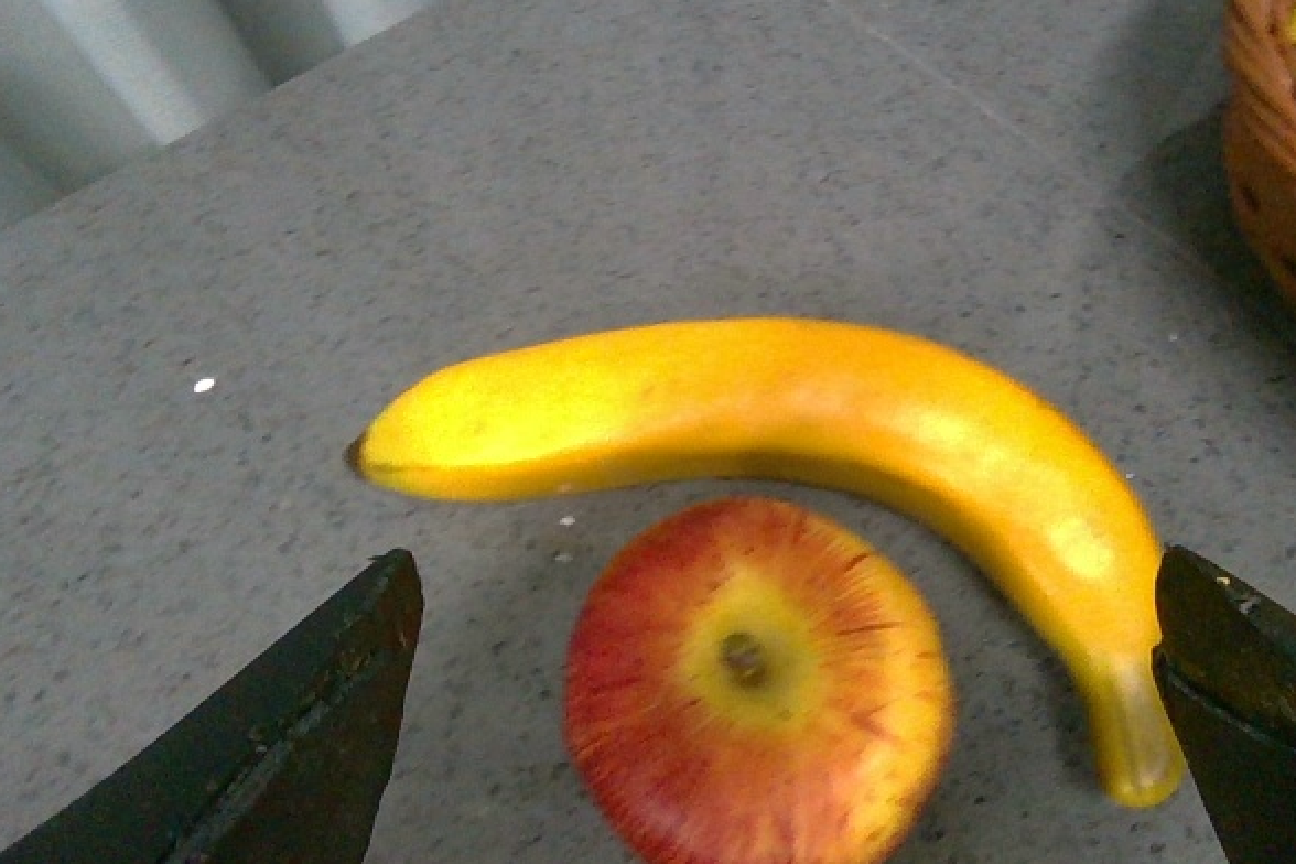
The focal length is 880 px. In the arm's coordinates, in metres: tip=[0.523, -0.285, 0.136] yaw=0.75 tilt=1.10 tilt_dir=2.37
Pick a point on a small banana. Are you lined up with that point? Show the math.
Small banana: at (805, 417)
Going straight down, the gripper lands at: (769, 666)
Error right in the image ≈ 0.010 m
Error up in the image ≈ 0.059 m
Image right, in the arm's axes = (cos(yaw), sin(yaw)) = (cos(0.75), sin(0.75)) = (0.732, 0.682)
Image up, in the arm's axes = (-sin(yaw), cos(yaw)) = (-0.682, 0.732)
Move = error right × image right + error up × image up = 0.010 × (0.732, 0.682) + 0.059 × (-0.682, 0.732) = (-0.033, 0.050) m
Target = tip + move = (0.523, -0.285) + (-0.033, 0.050) = (0.490, -0.235) m
Length of the move = √((-0.033)² + 0.050²) = 0.060 m
Lined up (within 0.02 m)? 0.060 ≥ 0.02, so no
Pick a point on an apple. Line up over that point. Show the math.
Apple: at (754, 695)
Going straight down, the gripper lands at: (769, 666)
Error right in the image ≈ -0.003 m
Error up in the image ≈ -0.004 m
Image right, in the arm's axes = (cos(yaw), sin(yaw)) = (cos(0.75), sin(0.75)) = (0.732, 0.682)
Image up, in the arm's axes = (-sin(yaw), cos(yaw)) = (-0.682, 0.732)
Move = error right × image right + error up × image up = -0.003 × (0.732, 0.682) + (-0.004) × (-0.682, 0.732) = (0.001, -0.005) m
Target = tip + move = (0.523, -0.285) + (0.001, -0.005) = (0.524, -0.290) m
Length of the move = √(0.001² + (-0.005)²) = 0.005 m
Already lined up (within 0.02 m)? 0.005 < 0.02, so yes
